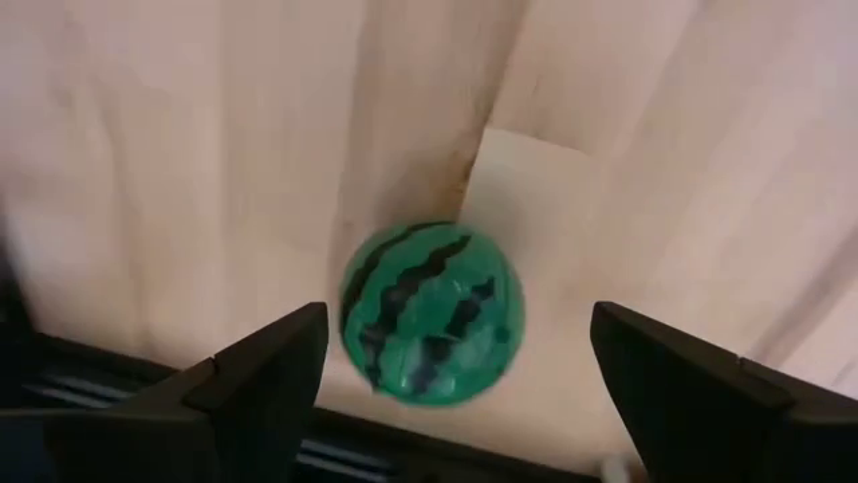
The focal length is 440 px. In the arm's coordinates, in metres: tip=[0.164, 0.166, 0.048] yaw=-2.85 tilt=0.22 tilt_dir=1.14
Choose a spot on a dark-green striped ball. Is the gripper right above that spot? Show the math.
Dark-green striped ball: at (428, 315)
Where the gripper would land: (469, 295)
Offset right in the image ≈ -0.010 m
Offset up in the image ≈ -0.004 m
Image right, in the arm's axes = (cos(yaw), sin(yaw)) = (cos(-2.85), sin(-2.85)) = (-0.958, -0.287)
Image up, in the arm's axes = (-sin(yaw), cos(yaw)) = (0.287, -0.958)
Move = offset right · image right + offset up · image up = -0.010 · (-0.958, -0.287) + (-0.004) · (0.287, -0.958) = (0.008, 0.007) m
New position = tip + move = (0.164, 0.166) + (0.008, 0.007) = (0.172, 0.173) m
Distance to move = √(0.008² + 0.007²) = 0.011 m
Lined up (within 0.02 m)? 0.011 < 0.02, so yes
